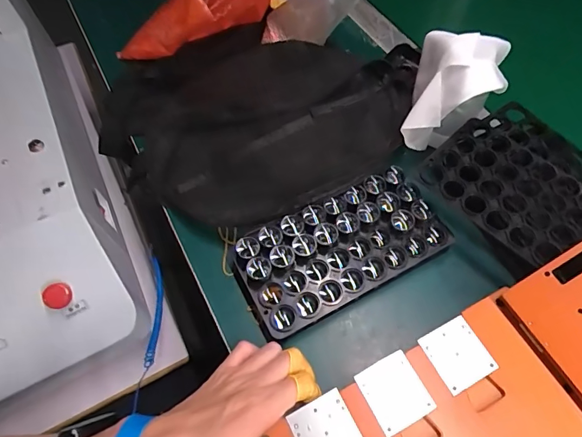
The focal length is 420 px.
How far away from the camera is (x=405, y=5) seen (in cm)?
73.9

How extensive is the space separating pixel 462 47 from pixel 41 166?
49.5 cm

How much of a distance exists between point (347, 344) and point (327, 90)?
290 millimetres

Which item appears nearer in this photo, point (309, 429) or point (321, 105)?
point (309, 429)

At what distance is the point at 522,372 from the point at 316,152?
11.04 inches

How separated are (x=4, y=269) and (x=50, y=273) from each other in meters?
0.045

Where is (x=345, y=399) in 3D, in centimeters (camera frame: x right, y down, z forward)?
(4.2, 13.9, 32.0)

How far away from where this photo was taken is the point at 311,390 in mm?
329

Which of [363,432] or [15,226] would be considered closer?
[363,432]

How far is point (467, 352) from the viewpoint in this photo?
33.2 cm

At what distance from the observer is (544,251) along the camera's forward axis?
0.346 metres

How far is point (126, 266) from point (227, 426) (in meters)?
0.342

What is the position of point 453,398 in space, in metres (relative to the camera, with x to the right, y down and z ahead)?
(0.125, 0.138, 0.317)

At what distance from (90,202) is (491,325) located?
51.4 cm

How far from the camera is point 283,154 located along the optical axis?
0.445 m

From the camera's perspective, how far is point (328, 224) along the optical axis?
396mm

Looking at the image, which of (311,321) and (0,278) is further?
(0,278)

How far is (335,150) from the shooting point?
46.5cm

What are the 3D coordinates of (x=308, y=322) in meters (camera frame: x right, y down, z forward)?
(0.015, 0.091, 0.366)

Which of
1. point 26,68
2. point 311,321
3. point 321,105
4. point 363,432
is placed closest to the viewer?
point 363,432

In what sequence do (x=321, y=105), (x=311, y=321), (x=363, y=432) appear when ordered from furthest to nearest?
(x=321, y=105) > (x=311, y=321) > (x=363, y=432)

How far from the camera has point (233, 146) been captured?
455mm

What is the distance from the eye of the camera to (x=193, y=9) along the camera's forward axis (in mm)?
366
